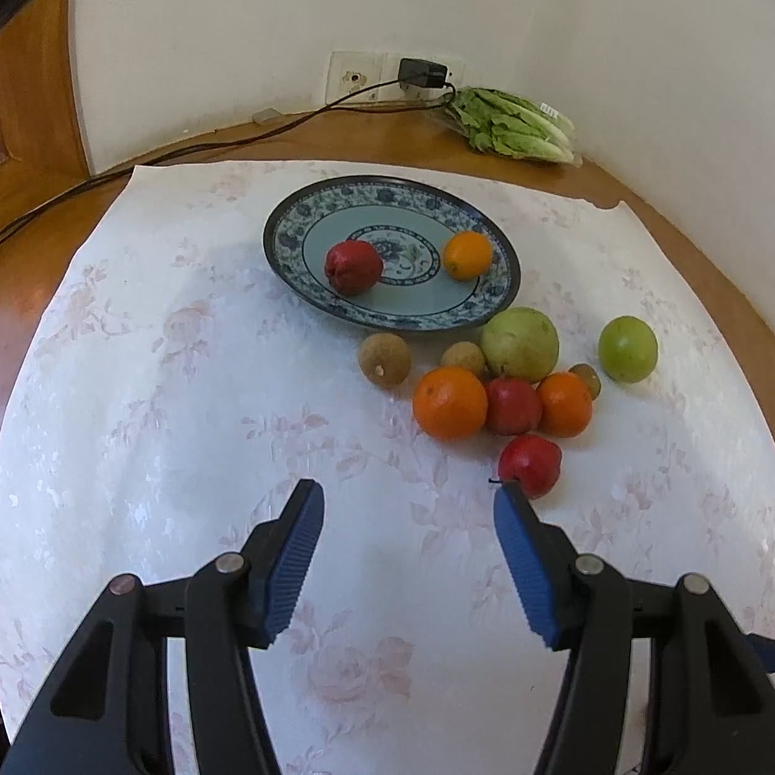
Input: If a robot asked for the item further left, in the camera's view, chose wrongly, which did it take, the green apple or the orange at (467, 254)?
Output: The green apple
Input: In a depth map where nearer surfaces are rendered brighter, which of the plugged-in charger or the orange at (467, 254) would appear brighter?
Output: The orange
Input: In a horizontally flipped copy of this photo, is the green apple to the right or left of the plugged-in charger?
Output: Left
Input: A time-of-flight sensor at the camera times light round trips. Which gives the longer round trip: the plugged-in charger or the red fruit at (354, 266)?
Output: The plugged-in charger
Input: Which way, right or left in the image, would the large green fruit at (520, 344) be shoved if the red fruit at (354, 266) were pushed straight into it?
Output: Right
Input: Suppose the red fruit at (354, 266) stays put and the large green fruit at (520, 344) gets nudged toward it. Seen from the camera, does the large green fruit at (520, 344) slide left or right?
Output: Left
